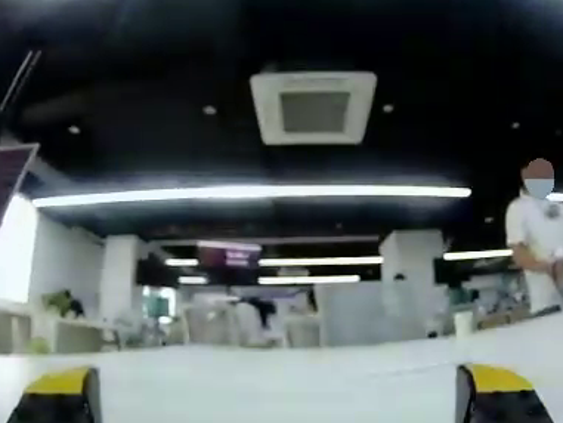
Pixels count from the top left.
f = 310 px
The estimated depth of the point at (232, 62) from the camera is 225 cm.
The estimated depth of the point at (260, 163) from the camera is 348 cm.
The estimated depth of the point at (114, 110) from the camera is 261 cm.
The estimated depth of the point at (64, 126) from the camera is 271 cm.
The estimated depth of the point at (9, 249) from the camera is 323 cm.
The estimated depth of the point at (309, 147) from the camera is 322 cm.
